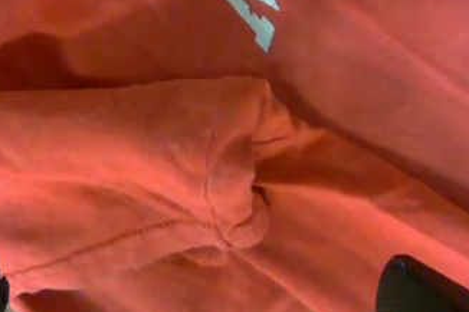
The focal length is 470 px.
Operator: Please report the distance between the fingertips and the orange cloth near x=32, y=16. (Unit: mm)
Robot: About 102 millimetres.
